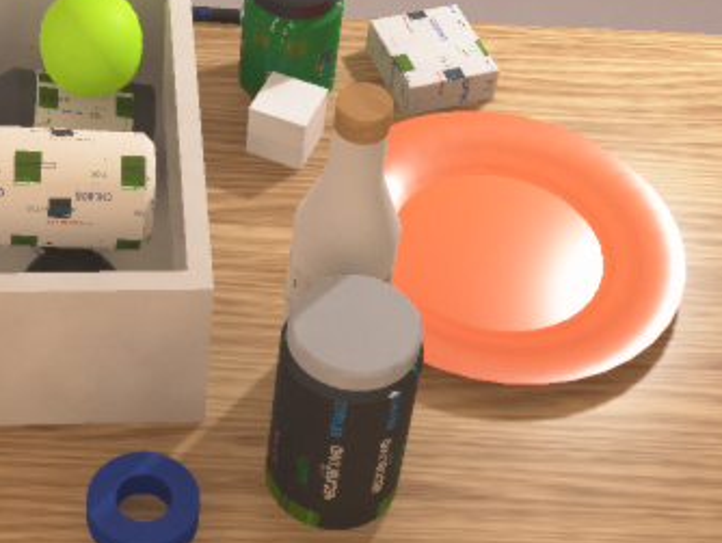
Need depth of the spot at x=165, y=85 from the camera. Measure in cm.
Around 121.8 centimeters.
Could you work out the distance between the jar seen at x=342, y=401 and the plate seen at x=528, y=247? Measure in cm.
Looks like 29.3 centimeters.
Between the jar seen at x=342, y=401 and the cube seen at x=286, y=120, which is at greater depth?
I think the cube.
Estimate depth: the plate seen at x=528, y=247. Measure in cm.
Roughly 119.4 centimeters from the viewpoint.
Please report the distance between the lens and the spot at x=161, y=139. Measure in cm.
The depth is 122.8 centimeters.
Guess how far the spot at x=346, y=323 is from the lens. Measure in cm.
Its depth is about 95.0 centimeters.
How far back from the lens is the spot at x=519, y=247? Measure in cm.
The depth is 119.4 centimeters.
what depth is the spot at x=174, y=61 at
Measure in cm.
110.9 centimeters or so.
